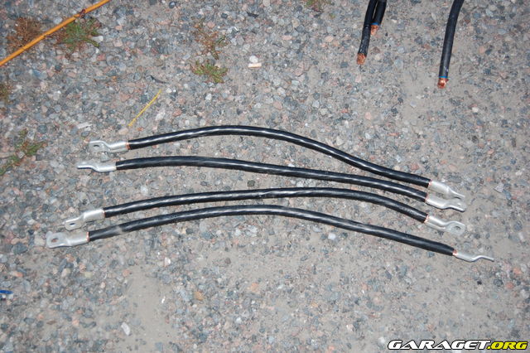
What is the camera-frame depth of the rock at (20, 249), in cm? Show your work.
Edges: (12, 248), (28, 248)
True span across the line of sight ≈ 2.5 cm
Span in pixels = 28 - 12 = 16 px
Focal length ≈ 680 px
Depth = focal length · true span / span in pixels = 680 · 2.5 / 16 = 106.2 cm
